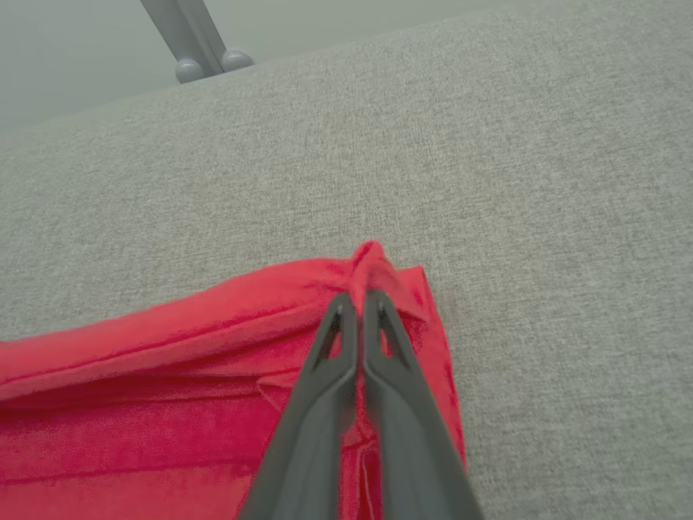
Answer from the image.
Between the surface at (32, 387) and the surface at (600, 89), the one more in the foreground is the surface at (32, 387).
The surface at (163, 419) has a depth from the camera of 14.0 centimetres.
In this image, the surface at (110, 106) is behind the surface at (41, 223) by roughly 8.2 centimetres.
